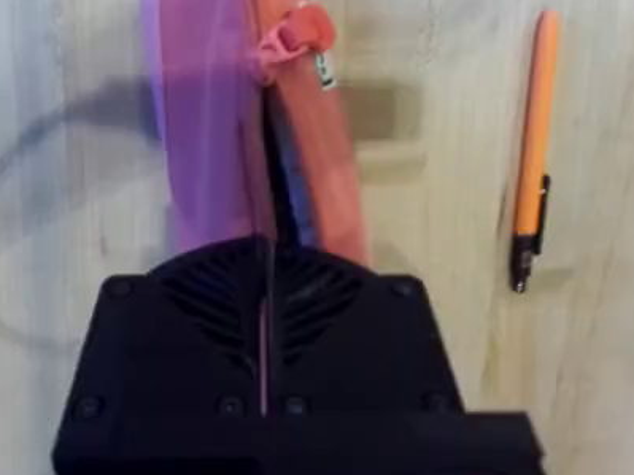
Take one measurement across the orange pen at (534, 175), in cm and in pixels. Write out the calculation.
Actual size ≈ 14.5 cm
Opposite edges: (522, 292), (553, 12)
Size in the image = √((553 − 522)² + (292 − 12)²) = 282 px
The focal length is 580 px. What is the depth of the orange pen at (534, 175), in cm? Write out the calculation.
Distance from the camera = focal length × actual size / size in the image = 580 × 14.5 / 282 = 29.8 cm
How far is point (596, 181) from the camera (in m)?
0.312
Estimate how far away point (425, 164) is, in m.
0.302
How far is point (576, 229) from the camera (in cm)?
31.8
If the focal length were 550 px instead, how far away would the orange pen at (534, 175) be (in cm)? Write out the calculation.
Distance from the camera = focal length × actual size / size in the image = 550 × 14.5 / 282 = 28.3 cm
